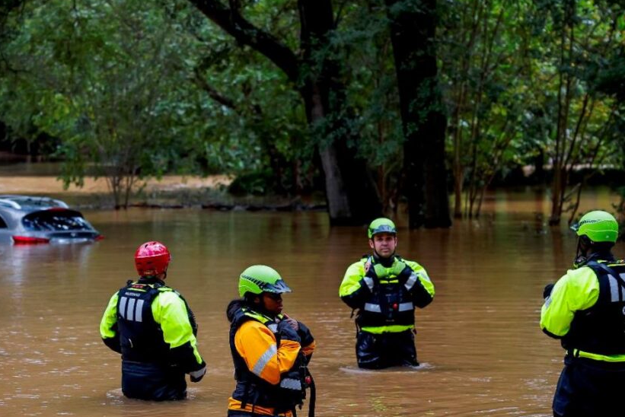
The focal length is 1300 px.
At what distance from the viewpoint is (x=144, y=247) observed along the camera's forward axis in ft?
29.2

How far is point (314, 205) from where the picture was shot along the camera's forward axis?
3566 centimetres

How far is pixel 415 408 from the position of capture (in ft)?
30.5

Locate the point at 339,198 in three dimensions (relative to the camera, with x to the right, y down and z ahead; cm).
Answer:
(59, -21, 2870)

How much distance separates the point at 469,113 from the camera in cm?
2890

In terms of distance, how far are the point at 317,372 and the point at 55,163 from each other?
6410cm

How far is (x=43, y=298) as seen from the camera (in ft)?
52.4

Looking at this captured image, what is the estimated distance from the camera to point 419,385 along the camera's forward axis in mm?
10182

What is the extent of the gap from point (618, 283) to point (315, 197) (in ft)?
106

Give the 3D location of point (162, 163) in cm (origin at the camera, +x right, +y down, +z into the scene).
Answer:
(-409, -124, 3539)

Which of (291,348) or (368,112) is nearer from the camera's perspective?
(291,348)

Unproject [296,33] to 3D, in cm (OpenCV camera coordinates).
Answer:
(-39, -429, 3192)

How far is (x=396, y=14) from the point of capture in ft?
79.4

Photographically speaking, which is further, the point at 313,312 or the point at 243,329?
the point at 313,312

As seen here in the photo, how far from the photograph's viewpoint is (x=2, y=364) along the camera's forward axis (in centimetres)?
1137

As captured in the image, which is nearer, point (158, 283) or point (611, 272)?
point (611, 272)

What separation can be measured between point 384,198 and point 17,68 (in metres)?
10.5

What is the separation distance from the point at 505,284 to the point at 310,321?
13.4 feet

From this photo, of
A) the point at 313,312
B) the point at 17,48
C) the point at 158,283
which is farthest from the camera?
the point at 17,48

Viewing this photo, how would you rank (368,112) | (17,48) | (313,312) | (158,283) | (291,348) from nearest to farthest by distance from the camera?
(291,348), (158,283), (313,312), (368,112), (17,48)

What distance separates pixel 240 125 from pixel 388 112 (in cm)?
910

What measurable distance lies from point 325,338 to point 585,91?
15.4 meters

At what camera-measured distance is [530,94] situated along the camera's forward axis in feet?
97.0
